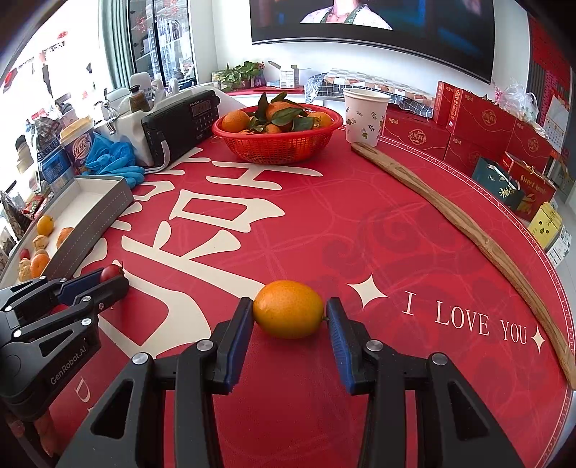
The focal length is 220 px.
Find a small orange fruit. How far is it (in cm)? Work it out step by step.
Pixel: (288, 309)
Endpoints: (253, 308), (324, 311)
Span in the image = √((324 − 253)² + (311 − 308)²) = 71 px
Physical span ≈ 3.6 cm
Depth = focal length × physical span / span in the image = 220 × 3.6 / 71 = 11.2 cm
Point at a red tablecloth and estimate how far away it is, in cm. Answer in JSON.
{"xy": [360, 234], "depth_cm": 17.6}
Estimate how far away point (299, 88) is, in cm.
133.5
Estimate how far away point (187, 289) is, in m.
0.146
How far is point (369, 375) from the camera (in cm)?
6.3
